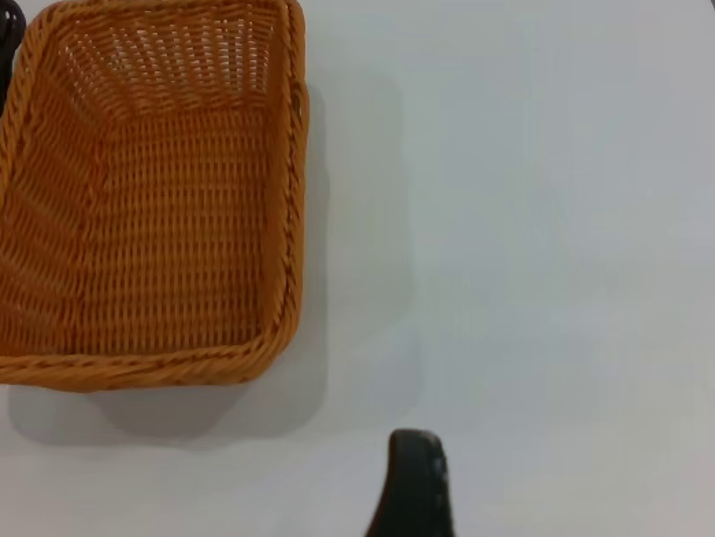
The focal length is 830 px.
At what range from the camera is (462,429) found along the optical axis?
49.5cm

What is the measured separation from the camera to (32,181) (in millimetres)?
540

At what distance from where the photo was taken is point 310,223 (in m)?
0.581

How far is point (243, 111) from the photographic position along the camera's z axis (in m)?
0.636

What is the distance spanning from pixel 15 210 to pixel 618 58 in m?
0.451

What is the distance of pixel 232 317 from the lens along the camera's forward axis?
538 mm

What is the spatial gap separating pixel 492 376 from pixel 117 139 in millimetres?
333

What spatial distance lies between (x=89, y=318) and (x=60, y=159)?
0.119 metres

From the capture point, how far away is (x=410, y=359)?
1.709 feet

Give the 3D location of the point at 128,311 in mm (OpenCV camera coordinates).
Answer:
(-151, 28, 544)

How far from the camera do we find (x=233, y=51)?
24.11 inches

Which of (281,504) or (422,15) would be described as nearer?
(281,504)

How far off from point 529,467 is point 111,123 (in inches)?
15.55

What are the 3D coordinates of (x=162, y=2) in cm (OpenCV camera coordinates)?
(-13.8, -18.8, 58.5)

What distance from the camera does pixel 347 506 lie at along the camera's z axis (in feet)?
1.556

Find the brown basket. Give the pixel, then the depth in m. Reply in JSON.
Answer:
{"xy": [140, 186], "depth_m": 0.601}

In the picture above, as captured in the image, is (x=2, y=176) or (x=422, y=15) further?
(x=422, y=15)
